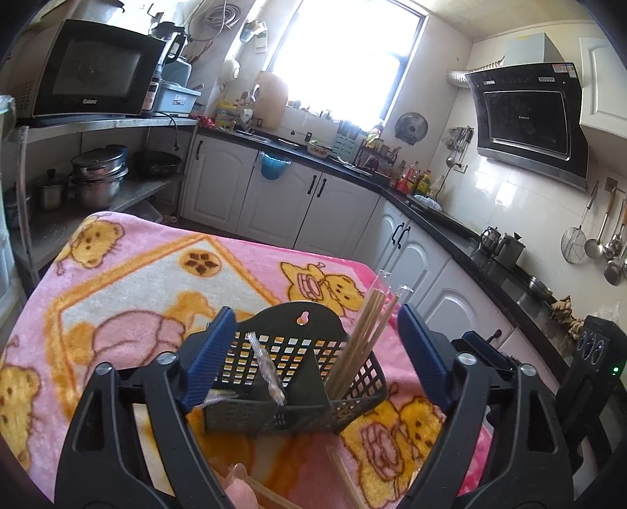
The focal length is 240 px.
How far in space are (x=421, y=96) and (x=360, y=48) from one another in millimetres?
696

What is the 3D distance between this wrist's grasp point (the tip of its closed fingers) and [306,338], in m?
0.118

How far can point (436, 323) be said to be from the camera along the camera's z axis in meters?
0.755

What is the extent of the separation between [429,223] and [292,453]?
3.092 ft

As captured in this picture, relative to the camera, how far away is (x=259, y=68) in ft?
4.969

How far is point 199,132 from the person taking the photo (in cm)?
124.3

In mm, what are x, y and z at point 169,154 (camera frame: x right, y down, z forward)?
(-909, -602, 1250)

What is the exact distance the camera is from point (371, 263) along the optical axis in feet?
4.584

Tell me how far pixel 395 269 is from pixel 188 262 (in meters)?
0.962

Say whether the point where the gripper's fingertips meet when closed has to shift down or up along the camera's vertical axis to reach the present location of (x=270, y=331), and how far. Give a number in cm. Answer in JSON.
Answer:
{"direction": "down", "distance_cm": 4.3}

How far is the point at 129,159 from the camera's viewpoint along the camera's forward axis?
0.996 m

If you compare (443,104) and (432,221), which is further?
(443,104)

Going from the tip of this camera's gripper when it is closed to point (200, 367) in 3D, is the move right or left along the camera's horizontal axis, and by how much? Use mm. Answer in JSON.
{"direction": "left", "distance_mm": 42}

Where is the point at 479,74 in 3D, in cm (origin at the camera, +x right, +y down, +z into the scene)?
(101.3, -106.6, 89.6)

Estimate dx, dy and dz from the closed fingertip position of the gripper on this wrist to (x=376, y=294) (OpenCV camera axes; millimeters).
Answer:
(68, 13, 117)

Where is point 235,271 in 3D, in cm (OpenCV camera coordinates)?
(-15.8, 4.3, 47.5)

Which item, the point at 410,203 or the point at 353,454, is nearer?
the point at 353,454

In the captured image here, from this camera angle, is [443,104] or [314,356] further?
[443,104]

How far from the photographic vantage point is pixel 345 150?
185.2cm

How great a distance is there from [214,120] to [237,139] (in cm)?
58.2

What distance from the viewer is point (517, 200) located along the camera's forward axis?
0.978 m

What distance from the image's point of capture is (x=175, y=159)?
47.79 inches

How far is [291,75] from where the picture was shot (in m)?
1.655

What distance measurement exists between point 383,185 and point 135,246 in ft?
5.319

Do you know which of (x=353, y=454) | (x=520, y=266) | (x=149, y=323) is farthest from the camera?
(x=520, y=266)

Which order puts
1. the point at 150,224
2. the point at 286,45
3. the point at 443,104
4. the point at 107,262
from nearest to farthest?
the point at 107,262, the point at 150,224, the point at 286,45, the point at 443,104

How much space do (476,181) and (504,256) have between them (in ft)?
2.338
